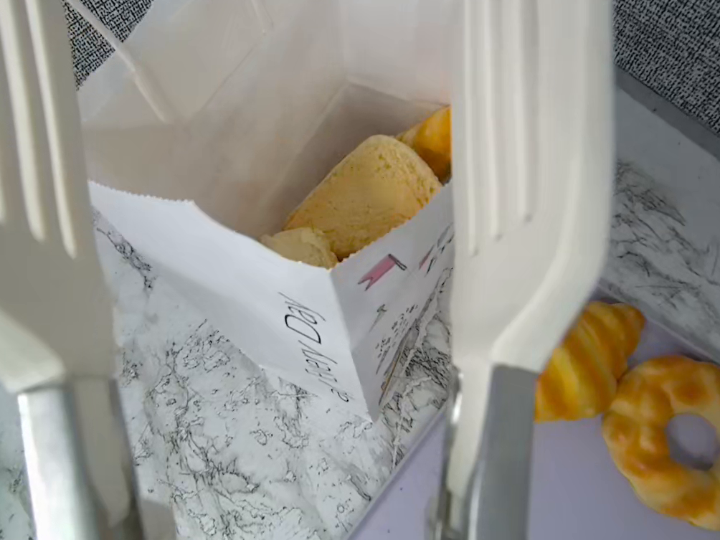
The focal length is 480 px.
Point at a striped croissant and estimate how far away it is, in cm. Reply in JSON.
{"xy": [576, 387], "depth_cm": 32.8}
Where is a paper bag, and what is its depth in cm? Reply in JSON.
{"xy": [290, 52], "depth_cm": 30.5}
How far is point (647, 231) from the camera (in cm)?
40.1
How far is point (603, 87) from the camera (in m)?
0.06
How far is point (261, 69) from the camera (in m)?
0.29
